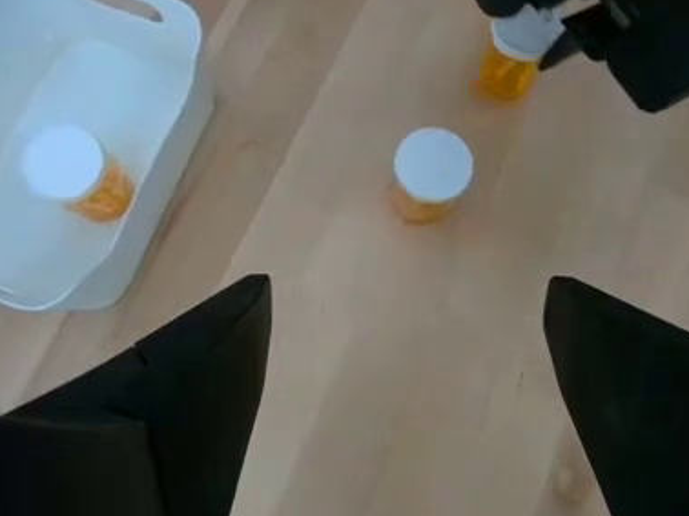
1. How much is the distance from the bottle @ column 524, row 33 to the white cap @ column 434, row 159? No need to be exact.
Roughly 10 cm.
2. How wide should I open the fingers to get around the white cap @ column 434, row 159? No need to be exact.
That'd be about 5 cm.
